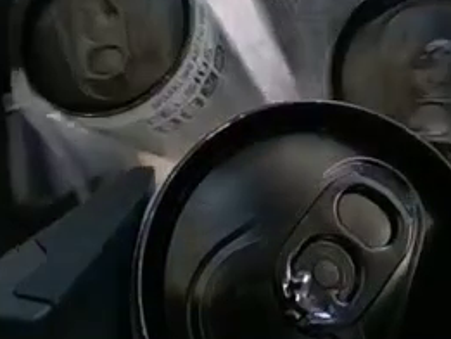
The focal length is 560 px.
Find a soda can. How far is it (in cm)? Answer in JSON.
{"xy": [130, 61], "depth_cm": 15.5}
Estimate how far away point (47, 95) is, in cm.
15.7
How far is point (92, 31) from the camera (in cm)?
16.0
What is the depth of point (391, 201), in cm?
8.6
